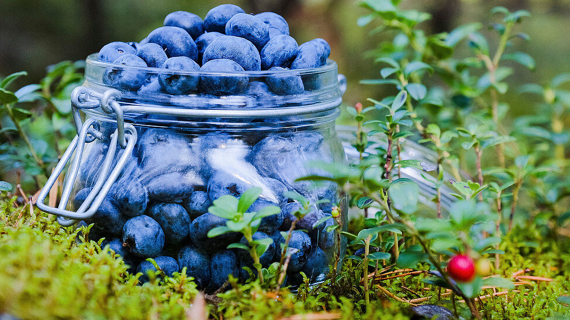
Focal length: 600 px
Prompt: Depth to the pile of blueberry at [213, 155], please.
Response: ~21.5 centimeters

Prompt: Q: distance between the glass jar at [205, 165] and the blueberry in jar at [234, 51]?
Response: ~4.3 centimeters

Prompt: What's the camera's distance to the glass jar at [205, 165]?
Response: ~21.4 centimeters

